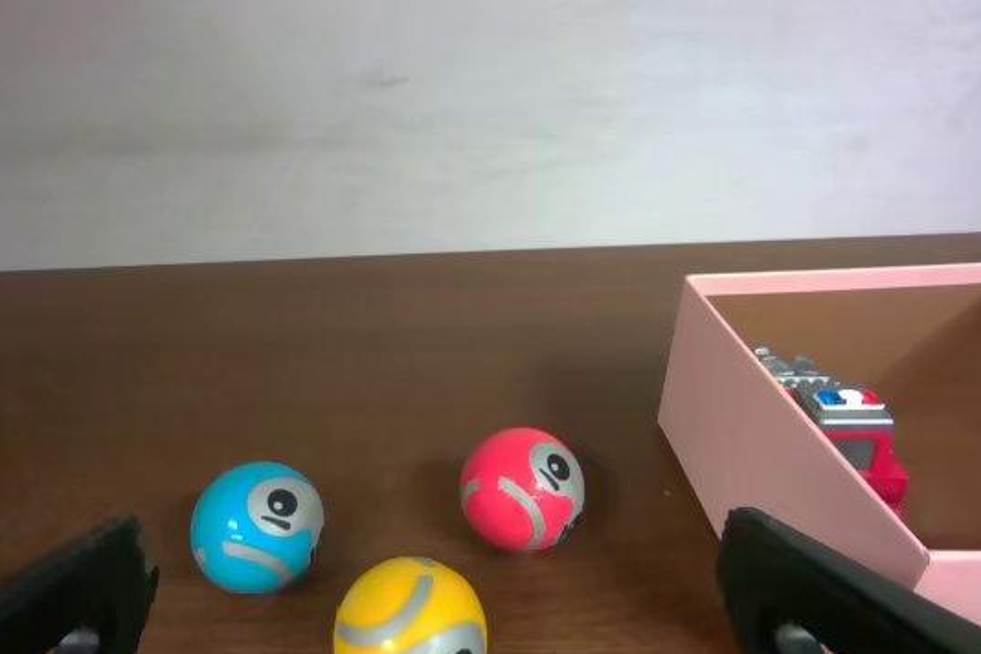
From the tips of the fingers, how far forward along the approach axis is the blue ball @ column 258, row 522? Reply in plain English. It's 119 mm.
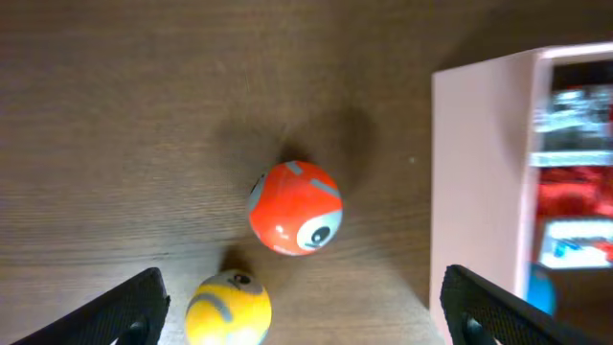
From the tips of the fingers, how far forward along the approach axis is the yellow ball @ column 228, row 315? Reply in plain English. It's 66 mm.
